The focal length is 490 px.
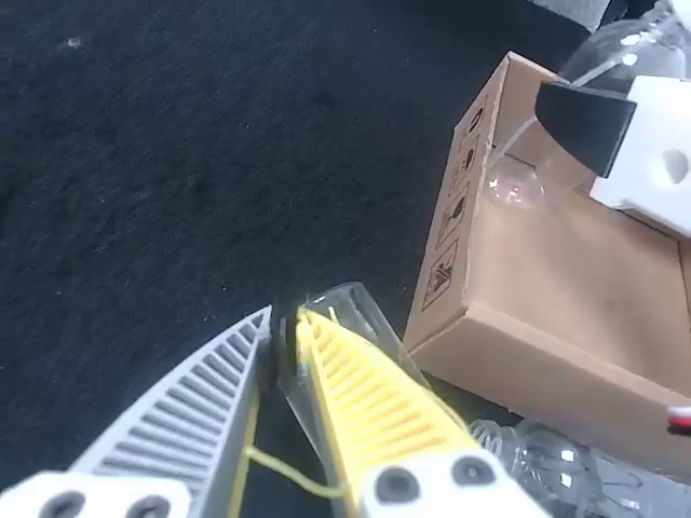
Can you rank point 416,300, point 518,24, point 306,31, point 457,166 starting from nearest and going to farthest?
point 416,300 → point 457,166 → point 306,31 → point 518,24

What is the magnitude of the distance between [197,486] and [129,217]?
147 mm

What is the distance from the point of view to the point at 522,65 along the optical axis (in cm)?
24.6

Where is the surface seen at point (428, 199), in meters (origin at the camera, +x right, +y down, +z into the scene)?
(0.050, -0.029, 0.257)

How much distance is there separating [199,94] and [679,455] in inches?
10.01

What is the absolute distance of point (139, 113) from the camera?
230mm

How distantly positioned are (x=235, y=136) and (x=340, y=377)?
16.6cm

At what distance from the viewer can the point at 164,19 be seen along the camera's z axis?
0.27m

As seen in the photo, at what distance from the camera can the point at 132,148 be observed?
0.22 m

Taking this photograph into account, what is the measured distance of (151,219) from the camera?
0.20 metres

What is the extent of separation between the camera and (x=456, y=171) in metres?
0.25

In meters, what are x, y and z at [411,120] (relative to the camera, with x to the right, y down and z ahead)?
(0.047, -0.079, 0.288)

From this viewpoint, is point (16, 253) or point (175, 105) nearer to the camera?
point (16, 253)

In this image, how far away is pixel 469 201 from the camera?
0.683 ft

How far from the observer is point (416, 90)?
1.003ft

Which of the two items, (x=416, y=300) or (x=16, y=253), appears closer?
(x=16, y=253)

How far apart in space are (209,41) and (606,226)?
0.818ft

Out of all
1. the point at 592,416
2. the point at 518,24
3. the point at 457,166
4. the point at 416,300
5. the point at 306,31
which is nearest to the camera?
the point at 592,416

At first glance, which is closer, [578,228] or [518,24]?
[578,228]

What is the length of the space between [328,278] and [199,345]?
0.202ft

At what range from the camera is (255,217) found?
21.8 cm

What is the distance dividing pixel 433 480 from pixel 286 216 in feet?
0.53

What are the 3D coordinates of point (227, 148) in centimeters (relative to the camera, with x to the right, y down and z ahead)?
(-5.0, -5.1, 23.5)
